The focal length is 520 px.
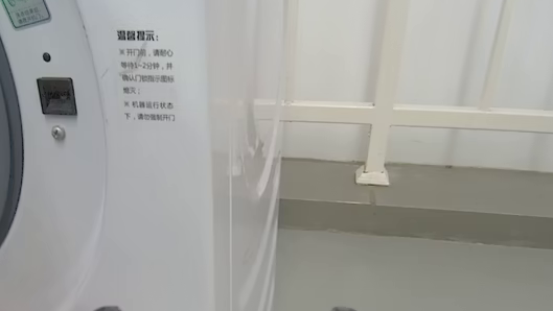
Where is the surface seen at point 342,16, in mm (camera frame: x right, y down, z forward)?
(140, -301, 1282)

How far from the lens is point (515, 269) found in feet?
3.545

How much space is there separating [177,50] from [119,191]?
0.298 feet

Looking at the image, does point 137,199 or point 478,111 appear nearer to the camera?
point 137,199

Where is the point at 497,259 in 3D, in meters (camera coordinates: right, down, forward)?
(0.462, 0.221, 1.121)

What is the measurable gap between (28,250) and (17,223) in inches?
0.87

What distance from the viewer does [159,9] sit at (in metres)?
0.278

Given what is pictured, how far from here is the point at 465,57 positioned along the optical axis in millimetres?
1318

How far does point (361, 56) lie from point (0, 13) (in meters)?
1.061

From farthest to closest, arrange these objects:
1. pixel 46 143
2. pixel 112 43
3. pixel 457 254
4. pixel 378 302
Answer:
pixel 457 254
pixel 378 302
pixel 46 143
pixel 112 43

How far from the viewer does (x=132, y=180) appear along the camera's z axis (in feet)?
1.010

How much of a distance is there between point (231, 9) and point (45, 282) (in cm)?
23.1

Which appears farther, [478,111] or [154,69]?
[478,111]

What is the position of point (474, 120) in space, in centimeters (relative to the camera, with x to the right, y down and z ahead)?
(43.0, -6.8, 124.2)

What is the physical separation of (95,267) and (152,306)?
1.86 inches

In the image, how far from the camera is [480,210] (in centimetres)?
116.0

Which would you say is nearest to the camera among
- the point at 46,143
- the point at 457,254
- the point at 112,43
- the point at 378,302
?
the point at 112,43

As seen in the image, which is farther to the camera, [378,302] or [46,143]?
[378,302]

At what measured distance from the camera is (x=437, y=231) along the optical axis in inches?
46.23

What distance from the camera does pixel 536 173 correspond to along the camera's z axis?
4.534ft

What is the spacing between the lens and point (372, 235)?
1.198m

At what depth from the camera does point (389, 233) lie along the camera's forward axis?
119.2cm

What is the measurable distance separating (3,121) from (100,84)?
84 mm
